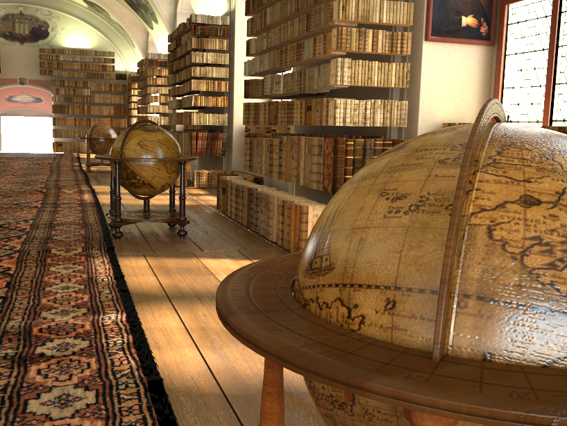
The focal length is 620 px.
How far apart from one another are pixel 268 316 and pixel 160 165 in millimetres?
6354

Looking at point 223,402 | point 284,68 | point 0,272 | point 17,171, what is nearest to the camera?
point 223,402

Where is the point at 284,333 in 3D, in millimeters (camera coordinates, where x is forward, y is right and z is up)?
(1151, 1, -226)

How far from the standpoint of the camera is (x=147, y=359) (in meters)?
3.54

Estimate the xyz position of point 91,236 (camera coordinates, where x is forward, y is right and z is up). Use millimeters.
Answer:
(7345, -2318, -285)

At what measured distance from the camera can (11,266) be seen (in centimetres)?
570

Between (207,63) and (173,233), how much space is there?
6.91 m

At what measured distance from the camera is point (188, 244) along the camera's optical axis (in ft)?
23.5

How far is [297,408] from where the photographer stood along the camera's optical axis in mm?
3036

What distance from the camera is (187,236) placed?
7.72 m

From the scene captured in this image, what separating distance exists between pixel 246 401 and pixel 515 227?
7.48 feet

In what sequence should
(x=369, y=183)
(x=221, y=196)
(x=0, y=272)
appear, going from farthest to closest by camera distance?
(x=221, y=196) → (x=0, y=272) → (x=369, y=183)

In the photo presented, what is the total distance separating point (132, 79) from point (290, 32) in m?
22.0

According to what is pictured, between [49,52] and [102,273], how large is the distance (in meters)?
25.6

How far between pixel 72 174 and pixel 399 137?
11.5 metres

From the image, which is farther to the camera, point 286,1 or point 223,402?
point 286,1

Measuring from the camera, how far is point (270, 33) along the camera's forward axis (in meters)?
8.49

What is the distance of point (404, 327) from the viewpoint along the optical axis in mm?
1120

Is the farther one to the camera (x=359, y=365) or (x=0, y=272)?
(x=0, y=272)

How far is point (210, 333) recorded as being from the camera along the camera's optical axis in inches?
161

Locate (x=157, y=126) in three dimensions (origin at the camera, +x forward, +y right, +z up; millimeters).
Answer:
(7613, -1574, 1072)

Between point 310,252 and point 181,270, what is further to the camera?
point 181,270

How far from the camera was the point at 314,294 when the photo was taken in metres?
1.32
